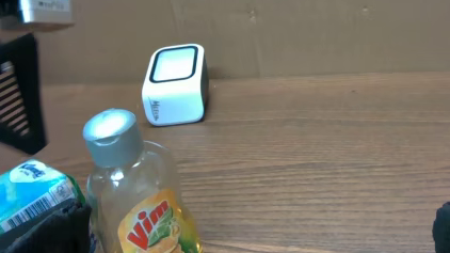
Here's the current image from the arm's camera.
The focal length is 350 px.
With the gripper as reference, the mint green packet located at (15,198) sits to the left.
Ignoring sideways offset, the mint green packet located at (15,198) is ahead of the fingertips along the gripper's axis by 10.9 cm.
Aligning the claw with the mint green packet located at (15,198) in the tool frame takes 17.4 cm to the left and 9.1 cm down.
